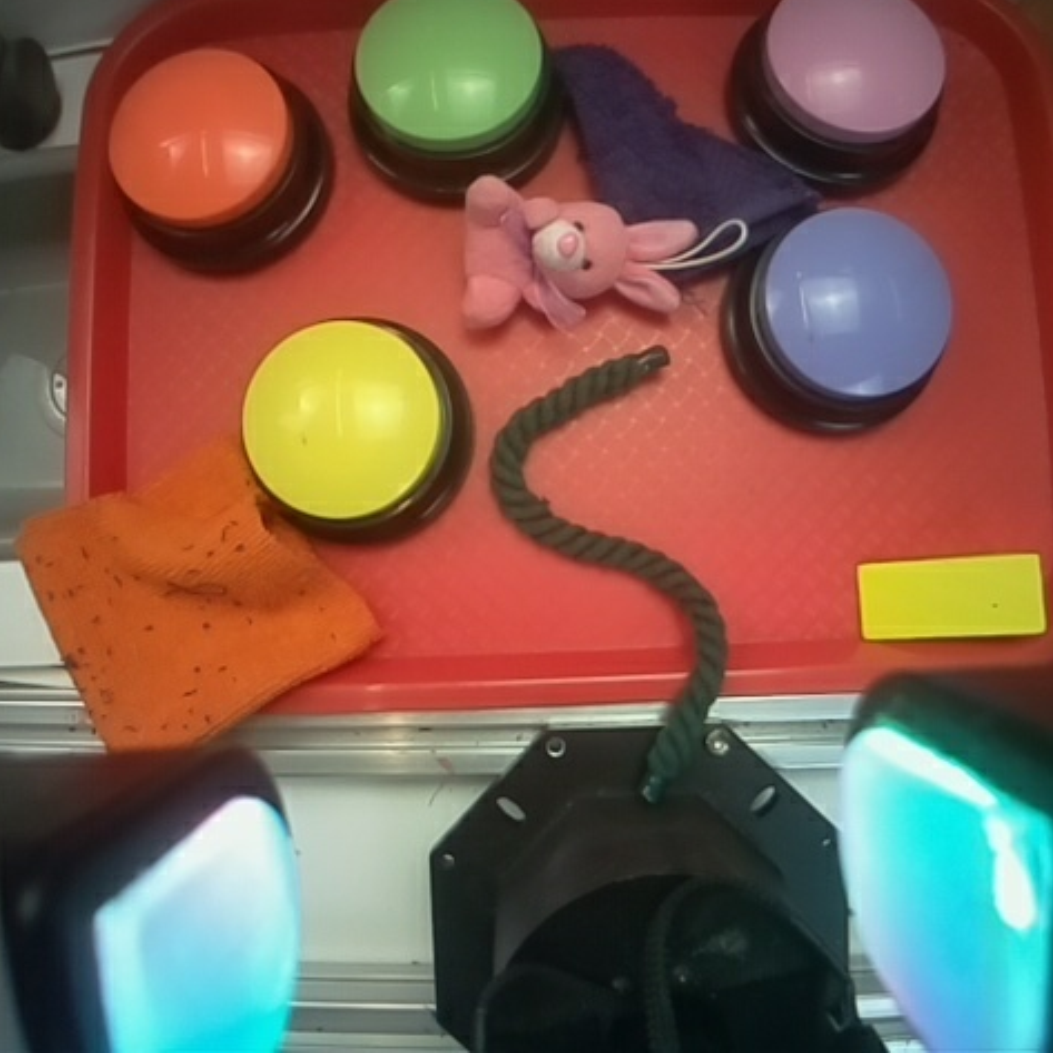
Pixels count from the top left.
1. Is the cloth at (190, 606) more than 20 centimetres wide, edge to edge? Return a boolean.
False
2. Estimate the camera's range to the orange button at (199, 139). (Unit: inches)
11
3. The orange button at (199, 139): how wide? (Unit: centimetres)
7
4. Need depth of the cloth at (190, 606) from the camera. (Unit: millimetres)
264
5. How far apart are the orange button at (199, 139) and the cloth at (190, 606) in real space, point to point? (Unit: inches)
7
